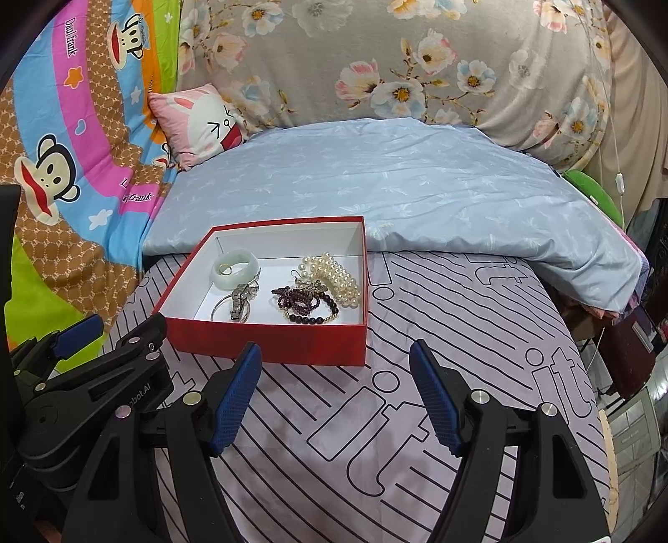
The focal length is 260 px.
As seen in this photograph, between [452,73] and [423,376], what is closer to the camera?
[423,376]

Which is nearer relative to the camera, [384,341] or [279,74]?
[384,341]

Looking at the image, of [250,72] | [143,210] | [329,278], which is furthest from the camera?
[250,72]

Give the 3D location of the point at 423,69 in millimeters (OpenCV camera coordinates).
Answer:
(336, -806, 695)

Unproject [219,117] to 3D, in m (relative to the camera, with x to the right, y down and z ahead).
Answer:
(-0.447, -0.629, 0.781)

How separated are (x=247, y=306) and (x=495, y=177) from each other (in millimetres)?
643

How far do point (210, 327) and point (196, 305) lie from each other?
118 mm

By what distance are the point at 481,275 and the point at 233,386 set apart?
34.7 cm

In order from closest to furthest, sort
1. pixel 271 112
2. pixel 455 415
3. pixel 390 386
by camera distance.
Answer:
pixel 455 415
pixel 390 386
pixel 271 112

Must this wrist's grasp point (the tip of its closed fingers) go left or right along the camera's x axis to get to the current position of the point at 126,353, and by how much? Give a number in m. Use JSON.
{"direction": "left", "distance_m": 0.092}

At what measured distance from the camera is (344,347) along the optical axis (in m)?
0.22

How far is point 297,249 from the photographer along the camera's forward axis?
0.37m

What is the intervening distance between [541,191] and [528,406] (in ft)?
2.01

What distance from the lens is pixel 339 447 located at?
188 mm

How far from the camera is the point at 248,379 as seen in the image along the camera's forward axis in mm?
96

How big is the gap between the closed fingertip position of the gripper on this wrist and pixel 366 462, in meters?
0.12

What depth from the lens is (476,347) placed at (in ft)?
0.80

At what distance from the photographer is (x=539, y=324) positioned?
0.823 feet

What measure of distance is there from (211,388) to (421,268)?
0.32 meters

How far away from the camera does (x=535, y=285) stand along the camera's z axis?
0.30 meters

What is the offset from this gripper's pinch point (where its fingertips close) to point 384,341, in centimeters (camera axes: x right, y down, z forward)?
(5.0, 2.7, 13.6)

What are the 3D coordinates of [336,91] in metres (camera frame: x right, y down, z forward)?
(0.005, -0.753, 0.828)

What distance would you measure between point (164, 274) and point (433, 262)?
17.38 inches

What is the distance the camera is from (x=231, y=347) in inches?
9.53

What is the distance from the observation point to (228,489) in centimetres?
15.6

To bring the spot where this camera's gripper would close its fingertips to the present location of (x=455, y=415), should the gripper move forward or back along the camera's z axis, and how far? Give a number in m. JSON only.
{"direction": "back", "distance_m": 0.064}
